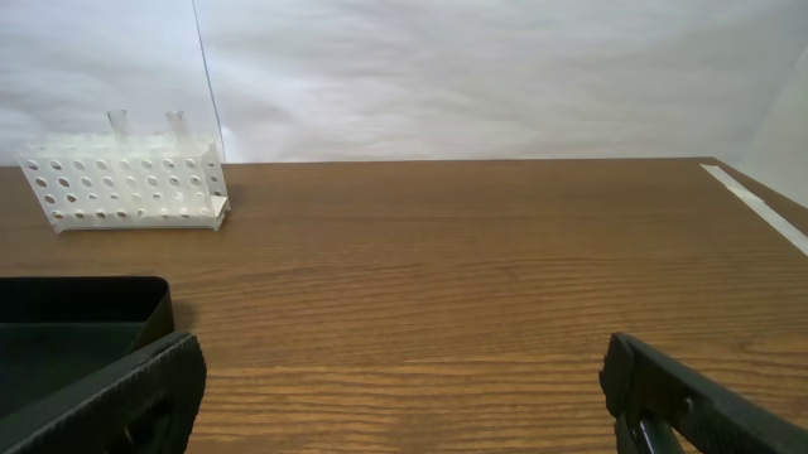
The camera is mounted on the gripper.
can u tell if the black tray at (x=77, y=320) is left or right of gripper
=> Left.
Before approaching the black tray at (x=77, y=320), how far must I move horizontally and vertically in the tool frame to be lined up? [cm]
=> Left: 26.8 centimetres and down: 14.9 centimetres.
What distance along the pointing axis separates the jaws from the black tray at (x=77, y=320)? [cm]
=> 18.1 centimetres.
